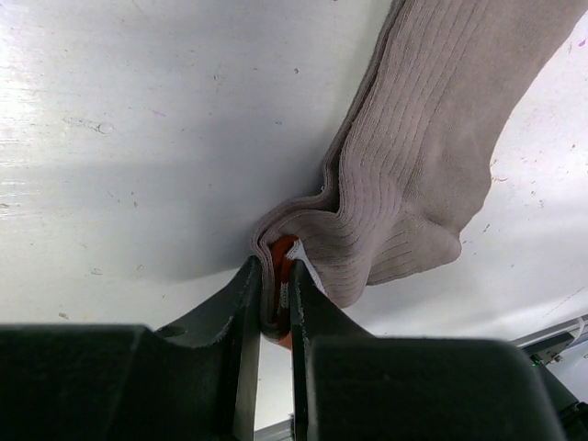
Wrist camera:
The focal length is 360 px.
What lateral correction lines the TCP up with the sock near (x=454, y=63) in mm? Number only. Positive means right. +64
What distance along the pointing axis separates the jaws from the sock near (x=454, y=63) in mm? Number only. 47
